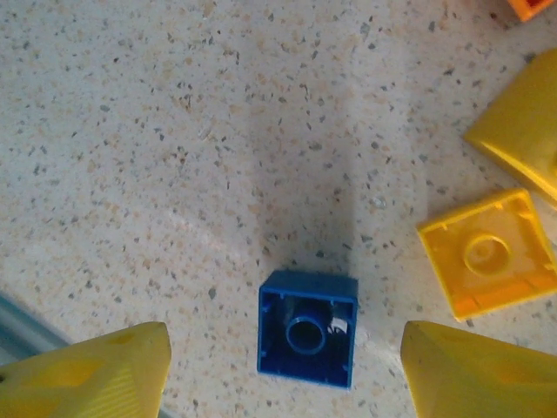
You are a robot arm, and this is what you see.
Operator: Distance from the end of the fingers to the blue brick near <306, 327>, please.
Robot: 1.1 in.
